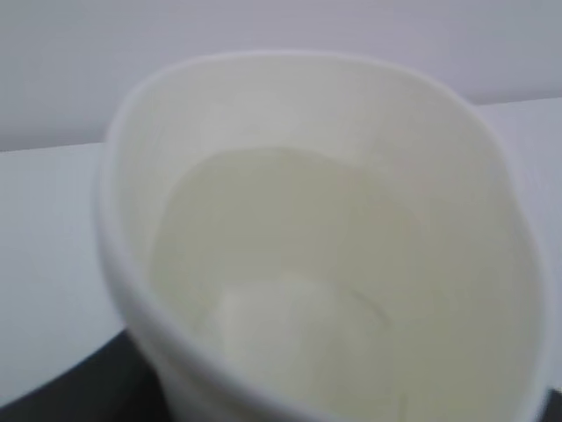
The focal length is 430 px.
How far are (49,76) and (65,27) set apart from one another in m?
0.039

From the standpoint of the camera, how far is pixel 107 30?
0.307 meters

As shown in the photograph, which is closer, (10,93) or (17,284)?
(17,284)

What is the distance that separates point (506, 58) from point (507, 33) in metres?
0.028

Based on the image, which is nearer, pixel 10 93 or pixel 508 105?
pixel 10 93

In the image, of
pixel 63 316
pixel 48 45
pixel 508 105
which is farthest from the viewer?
pixel 508 105

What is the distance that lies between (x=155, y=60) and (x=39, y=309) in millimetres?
199

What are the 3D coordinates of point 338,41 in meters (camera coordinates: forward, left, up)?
(0.367, -0.049, 0.131)

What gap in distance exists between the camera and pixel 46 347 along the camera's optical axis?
0.200m

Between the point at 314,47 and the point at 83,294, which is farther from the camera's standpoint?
the point at 314,47

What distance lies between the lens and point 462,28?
0.401 m

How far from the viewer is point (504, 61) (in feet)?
1.450

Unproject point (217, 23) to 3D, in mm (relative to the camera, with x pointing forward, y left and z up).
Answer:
(327, 48, 131)

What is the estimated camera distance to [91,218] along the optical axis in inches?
10.75

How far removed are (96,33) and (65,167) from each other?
9.7cm

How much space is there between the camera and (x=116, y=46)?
31.6 cm

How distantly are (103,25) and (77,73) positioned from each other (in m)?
0.042

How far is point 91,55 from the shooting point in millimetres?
316

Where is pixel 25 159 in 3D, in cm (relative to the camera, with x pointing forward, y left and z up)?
(32.0, 18.8, 2.7)

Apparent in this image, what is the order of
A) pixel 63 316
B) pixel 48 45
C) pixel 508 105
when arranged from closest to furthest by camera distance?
pixel 63 316 < pixel 48 45 < pixel 508 105

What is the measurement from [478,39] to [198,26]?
0.871ft

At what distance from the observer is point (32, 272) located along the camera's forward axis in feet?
0.772

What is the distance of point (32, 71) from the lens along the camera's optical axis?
0.311 metres
